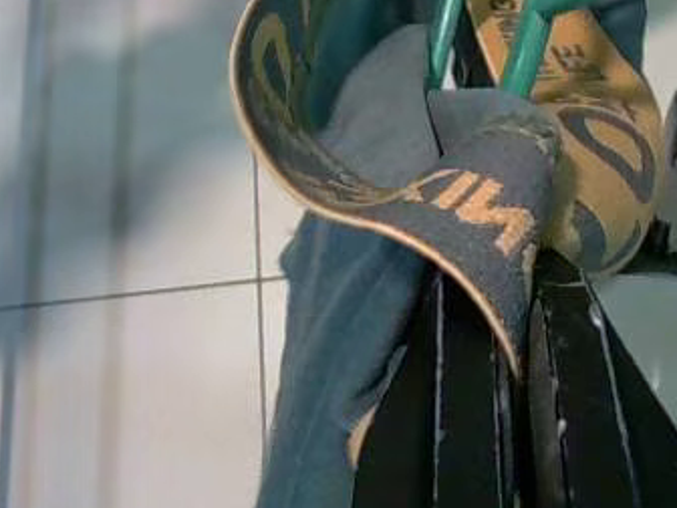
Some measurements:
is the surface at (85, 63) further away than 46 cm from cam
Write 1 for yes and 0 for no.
1
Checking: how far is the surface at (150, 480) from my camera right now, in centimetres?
90.6 cm
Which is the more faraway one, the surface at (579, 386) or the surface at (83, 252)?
the surface at (83, 252)
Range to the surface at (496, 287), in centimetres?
7.9 cm
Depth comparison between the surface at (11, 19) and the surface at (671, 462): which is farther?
the surface at (11, 19)
